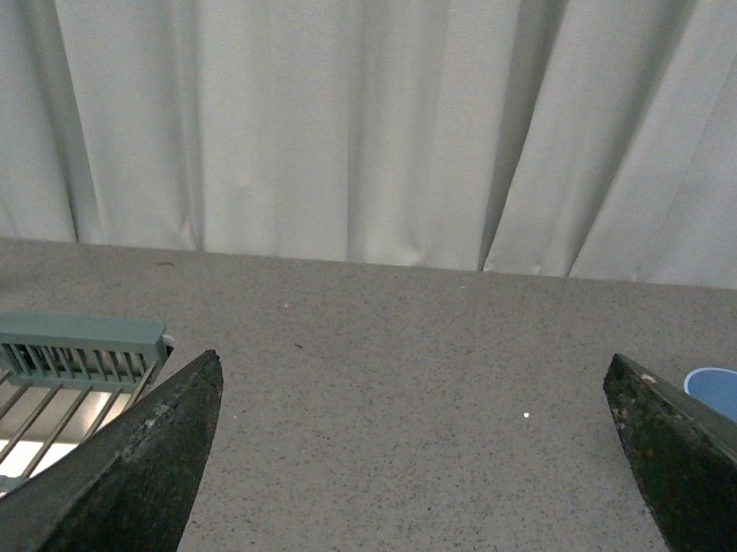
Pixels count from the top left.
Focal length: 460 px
Prompt: I need the offset from my fingertips to the blue cup at column 712, row 385 along my own left/right, up/down and forward/back axes.
Response: Move the gripper 260 mm to the right, 178 mm down and 190 mm forward.

